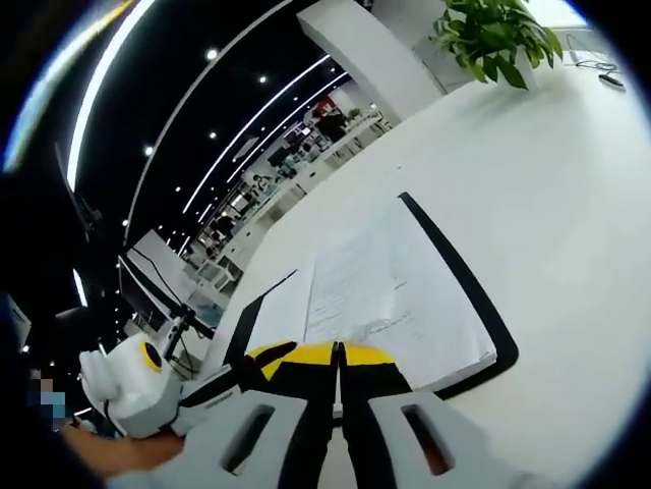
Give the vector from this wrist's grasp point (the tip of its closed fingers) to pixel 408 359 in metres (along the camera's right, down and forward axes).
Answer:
(0.051, 0.019, 0.013)

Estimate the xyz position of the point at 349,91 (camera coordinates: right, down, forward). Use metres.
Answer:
(0.454, -4.720, 5.104)

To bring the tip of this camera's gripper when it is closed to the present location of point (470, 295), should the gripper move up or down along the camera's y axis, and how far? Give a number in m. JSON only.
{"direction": "up", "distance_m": 0.024}

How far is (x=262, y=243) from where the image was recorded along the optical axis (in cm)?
101.0

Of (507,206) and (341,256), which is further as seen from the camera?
(341,256)

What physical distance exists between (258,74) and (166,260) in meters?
4.400

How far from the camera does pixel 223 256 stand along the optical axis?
2988mm

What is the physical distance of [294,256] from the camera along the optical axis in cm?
53.3

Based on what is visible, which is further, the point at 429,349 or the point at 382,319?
the point at 382,319

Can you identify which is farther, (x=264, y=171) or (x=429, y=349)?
(x=264, y=171)

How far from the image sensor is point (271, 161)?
5332 mm

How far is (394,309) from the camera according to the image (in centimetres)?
18.6

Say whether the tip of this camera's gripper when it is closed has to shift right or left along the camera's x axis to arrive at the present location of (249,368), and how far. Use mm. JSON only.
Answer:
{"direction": "left", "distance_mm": 80}

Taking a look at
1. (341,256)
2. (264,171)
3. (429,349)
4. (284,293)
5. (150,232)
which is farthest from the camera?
(264,171)

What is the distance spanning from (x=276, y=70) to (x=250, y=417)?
199.09 inches

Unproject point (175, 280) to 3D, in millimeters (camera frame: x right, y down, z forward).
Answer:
(-3472, 663, 3742)

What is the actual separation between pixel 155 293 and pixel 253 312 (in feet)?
1.132

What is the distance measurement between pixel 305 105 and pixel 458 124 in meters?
6.325

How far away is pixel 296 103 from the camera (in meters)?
5.157

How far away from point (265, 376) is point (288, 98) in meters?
6.818

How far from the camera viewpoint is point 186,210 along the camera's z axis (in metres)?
5.000

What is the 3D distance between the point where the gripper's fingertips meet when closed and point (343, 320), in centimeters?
10.1

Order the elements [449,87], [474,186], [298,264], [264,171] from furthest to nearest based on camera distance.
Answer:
[264,171] → [449,87] → [298,264] → [474,186]

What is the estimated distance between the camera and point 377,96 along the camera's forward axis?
2163 mm

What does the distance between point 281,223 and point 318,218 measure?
18.15 inches

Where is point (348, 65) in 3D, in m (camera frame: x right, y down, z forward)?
(0.183, -2.360, 1.994)

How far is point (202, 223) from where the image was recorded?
532.8 cm
